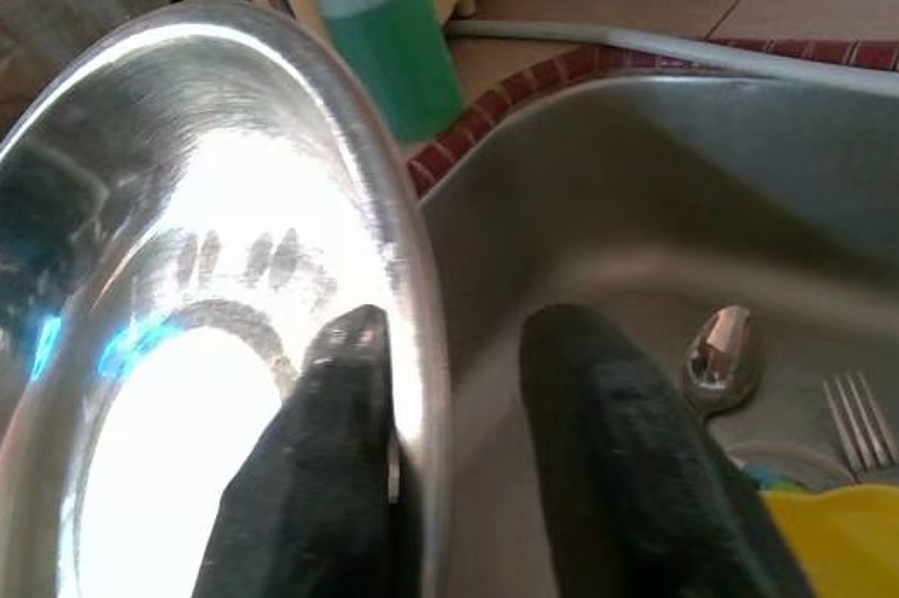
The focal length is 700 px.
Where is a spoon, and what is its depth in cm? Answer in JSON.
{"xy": [721, 355], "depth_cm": 38.8}
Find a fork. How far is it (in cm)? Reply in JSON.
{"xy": [865, 424], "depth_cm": 34.3}
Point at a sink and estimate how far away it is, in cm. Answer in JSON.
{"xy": [666, 253], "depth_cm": 43.2}
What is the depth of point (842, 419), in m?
0.35
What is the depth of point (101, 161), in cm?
17.5
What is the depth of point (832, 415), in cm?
35.2
